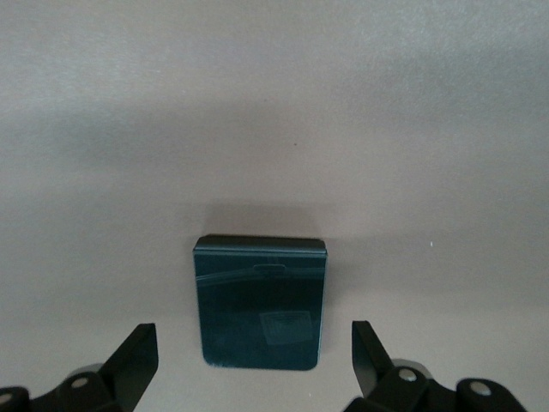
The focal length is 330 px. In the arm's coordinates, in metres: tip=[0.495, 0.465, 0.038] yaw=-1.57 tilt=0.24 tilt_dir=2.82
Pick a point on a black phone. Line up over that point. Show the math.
Black phone: pixel (260, 303)
Where the gripper would land: (258, 306)
Error right in the image ≈ 0.001 m
Error up in the image ≈ 0.002 m
Image right, in the arm's axes = (cos(yaw), sin(yaw)) = (cos(-1.57), sin(-1.57)) = (0.001, -1.000)
Image up, in the arm's axes = (-sin(yaw), cos(yaw)) = (1.000, 0.001)
Move = error right × image right + error up × image up = 0.001 × (0.001, -1.000) + 0.002 × (1.000, 0.001) = (0.002, -0.001) m
New position = tip + move = (0.495, 0.465) + (0.002, -0.001) = (0.497, 0.464) m
Distance to move = √(0.002² + (-0.001)²) = 0.002 m
Lined up already (within 0.02 m)? 0.002 < 0.02, so yes
